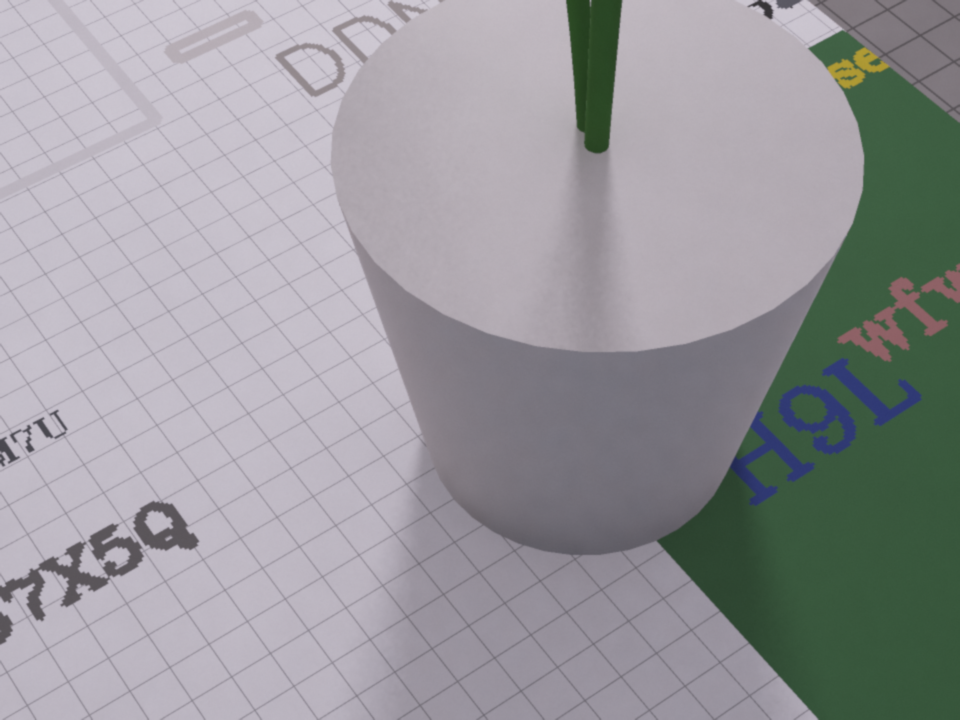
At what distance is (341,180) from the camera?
11.55 inches

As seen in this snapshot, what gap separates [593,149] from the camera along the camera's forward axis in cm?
29.6

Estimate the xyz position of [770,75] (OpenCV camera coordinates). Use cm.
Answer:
(5.0, -4.9, 30.8)

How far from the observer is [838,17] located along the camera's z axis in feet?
4.81

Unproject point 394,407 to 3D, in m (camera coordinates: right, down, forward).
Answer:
(-0.017, 0.010, 0.364)

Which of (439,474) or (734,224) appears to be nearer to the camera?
(734,224)

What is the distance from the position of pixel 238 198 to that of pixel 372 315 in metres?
0.05

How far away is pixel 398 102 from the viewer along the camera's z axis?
304 mm

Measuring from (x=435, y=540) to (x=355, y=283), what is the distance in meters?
0.07

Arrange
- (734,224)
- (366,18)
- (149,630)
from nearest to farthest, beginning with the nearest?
(734,224) < (149,630) < (366,18)

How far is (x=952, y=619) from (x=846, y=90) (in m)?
0.14

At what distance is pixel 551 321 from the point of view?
27.5cm

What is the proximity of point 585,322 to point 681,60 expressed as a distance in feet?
0.20

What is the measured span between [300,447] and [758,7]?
0.545ft

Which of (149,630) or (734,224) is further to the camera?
(149,630)

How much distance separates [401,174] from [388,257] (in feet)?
0.06

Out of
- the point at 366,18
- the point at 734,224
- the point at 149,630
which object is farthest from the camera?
the point at 366,18

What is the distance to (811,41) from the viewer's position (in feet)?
1.41

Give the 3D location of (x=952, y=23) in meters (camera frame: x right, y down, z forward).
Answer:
(0.384, -0.274, 1.460)

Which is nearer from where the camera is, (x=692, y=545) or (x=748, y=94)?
(x=748, y=94)

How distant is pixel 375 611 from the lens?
13.17 inches

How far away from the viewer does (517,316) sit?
0.903 ft

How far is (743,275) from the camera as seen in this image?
28.0cm
